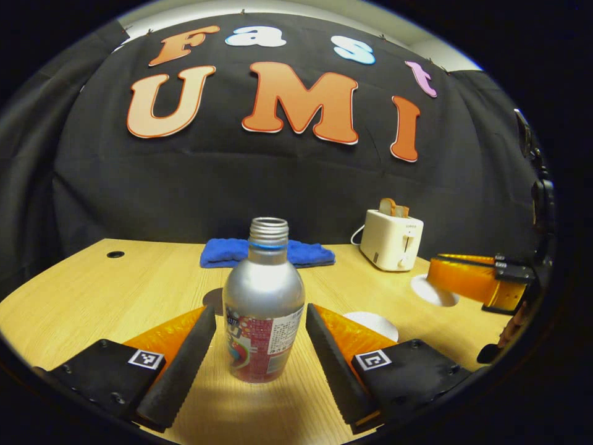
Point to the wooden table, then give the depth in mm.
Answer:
(109, 290), 212 mm

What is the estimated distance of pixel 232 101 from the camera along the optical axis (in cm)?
44.4

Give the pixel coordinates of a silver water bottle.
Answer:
(264,303)

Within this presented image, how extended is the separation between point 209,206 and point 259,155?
219 millimetres

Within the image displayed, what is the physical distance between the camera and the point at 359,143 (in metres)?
0.597

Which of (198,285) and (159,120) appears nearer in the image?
(198,285)

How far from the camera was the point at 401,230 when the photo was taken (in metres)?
0.469

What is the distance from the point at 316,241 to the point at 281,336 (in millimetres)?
564

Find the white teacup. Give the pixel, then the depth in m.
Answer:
(375, 321), 0.246 m

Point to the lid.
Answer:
(430,291)

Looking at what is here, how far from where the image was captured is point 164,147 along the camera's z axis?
16.80 inches

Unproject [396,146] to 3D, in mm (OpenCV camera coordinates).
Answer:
(387, -315, 621)

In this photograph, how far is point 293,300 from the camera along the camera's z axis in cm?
11.9

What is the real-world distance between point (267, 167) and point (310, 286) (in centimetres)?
37.3

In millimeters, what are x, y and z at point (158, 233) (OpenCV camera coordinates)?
(-419, 39, 497)

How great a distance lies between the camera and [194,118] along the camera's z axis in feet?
1.408

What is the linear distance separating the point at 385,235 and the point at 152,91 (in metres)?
0.867

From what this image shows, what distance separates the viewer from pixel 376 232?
556 millimetres

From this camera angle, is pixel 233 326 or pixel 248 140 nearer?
pixel 233 326

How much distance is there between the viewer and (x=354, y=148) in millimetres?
596

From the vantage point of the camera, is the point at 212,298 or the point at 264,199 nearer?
the point at 212,298
